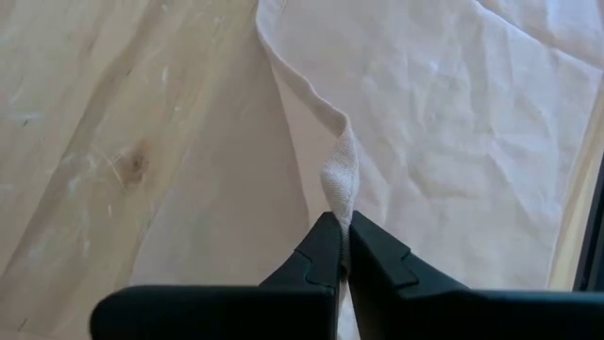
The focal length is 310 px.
Query: Can you tell how far the surface at <572, 175> is from the camera, in centimetres?
Result: 21.6 cm
Query: Any idea how far the surface at <57, 210> is from the surface at <58, 31>, in centimetres?
Result: 8.4 cm
Query: Is the surface at <246, 280> or is the surface at <445, 125> the farther one from the camera?
Result: The surface at <445, 125>
Query: Depth of the surface at <89, 98> from the viewer, in centimetres?
Result: 14.4 cm
Query: What distance is the surface at <246, 268> from the camera at, in centimetres?
Result: 15.8 cm
Query: The surface at <445, 125> and the surface at <246, 268>: distance, in centimetres?
Result: 14.7 cm
Query: i need the depth for the surface at <57, 210>
I need it in centimetres.
Result: 13.9 cm
